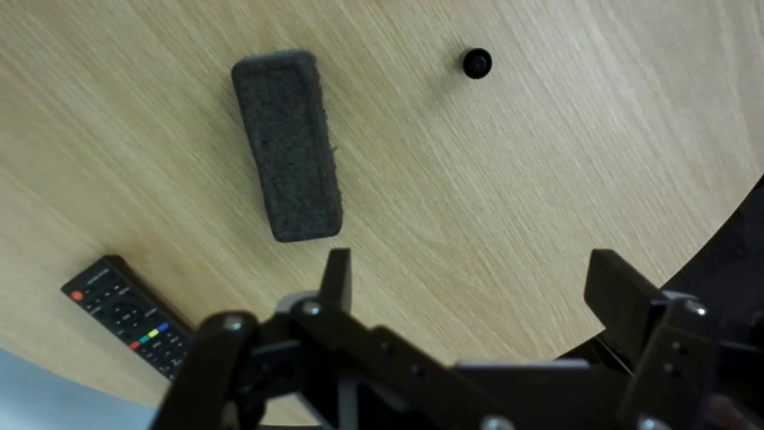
<question>Suppose someone at the camera is told the remote is rightward of the eraser. Were they told the truth?</question>
<answer>no</answer>
<question>If the remote and the eraser swapped places, which way would the eraser have to move across the image, right or left?</question>
<answer>left</answer>
